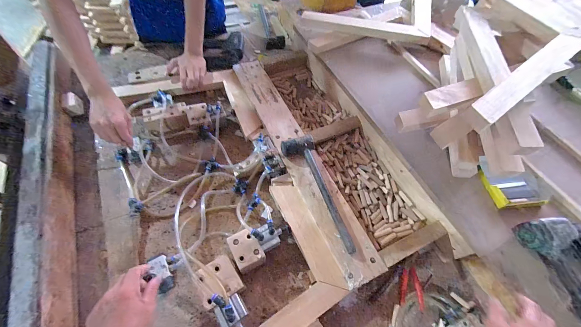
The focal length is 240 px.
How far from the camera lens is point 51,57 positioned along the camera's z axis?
2.522 ft

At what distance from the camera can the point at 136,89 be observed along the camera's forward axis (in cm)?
76.7

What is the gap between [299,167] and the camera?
672 mm

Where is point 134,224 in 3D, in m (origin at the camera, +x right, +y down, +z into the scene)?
(-0.384, 0.151, 0.602)

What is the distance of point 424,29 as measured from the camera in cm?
84.5

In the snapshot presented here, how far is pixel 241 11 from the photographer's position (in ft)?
3.849

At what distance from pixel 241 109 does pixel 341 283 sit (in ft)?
1.849

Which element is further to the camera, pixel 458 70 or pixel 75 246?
pixel 458 70

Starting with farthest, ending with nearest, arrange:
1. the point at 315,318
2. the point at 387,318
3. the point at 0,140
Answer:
1. the point at 0,140
2. the point at 387,318
3. the point at 315,318

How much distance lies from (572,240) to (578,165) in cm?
29.6

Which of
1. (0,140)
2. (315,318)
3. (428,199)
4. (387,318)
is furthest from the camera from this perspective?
(0,140)

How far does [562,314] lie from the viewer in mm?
475

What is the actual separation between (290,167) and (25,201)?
1.945 feet

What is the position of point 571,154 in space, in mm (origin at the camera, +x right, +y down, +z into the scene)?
(778, -25, 676)

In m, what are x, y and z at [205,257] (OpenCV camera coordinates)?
(-0.204, 0.227, 0.589)

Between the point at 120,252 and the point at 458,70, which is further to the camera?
the point at 458,70

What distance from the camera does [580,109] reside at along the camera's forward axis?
76.9 cm

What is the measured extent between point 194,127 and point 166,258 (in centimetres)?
36.6

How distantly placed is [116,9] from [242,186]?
1897 mm

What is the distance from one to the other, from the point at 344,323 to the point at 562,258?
1.497 feet

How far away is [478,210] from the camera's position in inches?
22.98

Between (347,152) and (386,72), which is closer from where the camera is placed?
(347,152)

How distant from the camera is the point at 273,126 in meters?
0.735
